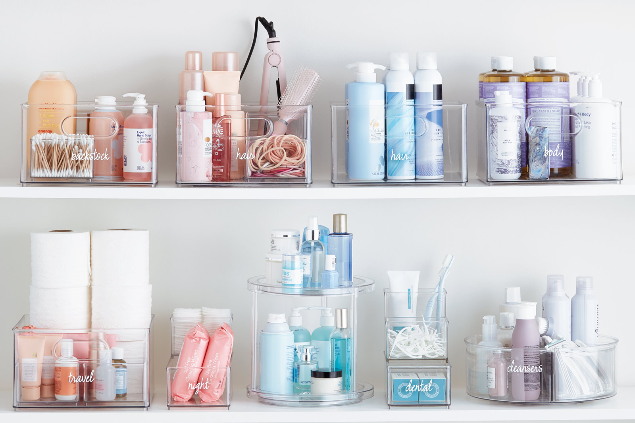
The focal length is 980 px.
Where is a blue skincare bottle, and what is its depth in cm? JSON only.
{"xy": [366, 123], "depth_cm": 178.5}
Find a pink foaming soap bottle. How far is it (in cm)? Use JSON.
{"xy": [196, 139], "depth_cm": 176.4}
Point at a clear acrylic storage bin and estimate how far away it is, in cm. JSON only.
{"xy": [546, 375], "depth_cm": 184.2}
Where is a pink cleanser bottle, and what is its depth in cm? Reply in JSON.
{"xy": [525, 354], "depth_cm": 182.3}
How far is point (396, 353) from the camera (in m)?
1.879
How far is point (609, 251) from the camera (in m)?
2.016
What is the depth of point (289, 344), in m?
1.843
